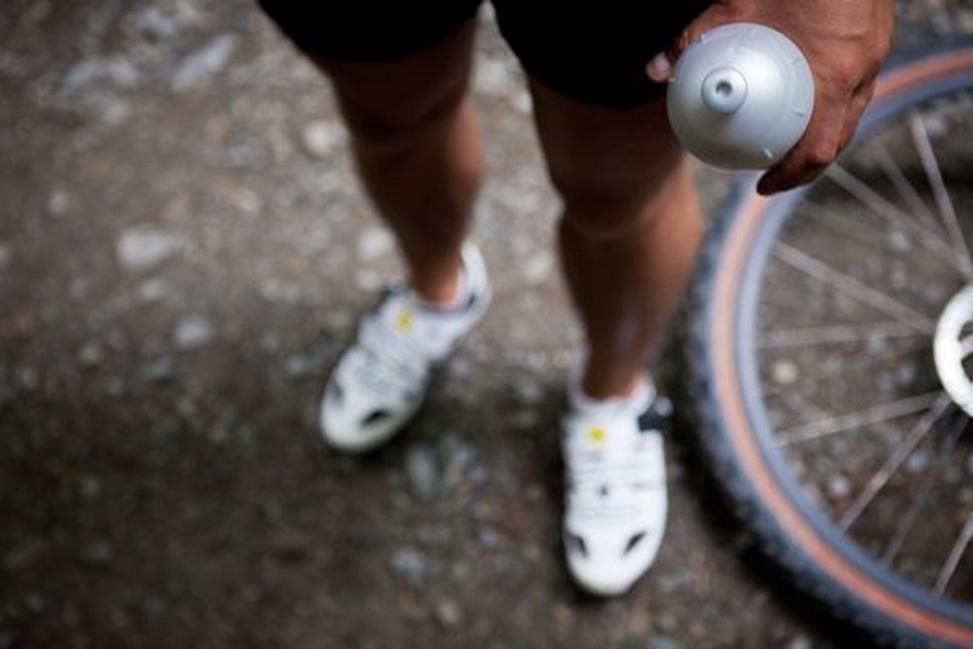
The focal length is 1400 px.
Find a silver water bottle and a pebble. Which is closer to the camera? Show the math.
Silver water bottle: at (740, 97), depth ~ 74.9 cm
Pebble: at (145, 247), depth ~ 140.2 cm
Comparison: 74.9 < 140.2
Answer: silver water bottle
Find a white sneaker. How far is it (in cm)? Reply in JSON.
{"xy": [614, 488], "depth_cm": 120.1}
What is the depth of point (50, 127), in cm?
146.8
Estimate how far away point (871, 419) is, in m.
1.275
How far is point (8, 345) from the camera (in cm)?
135.8
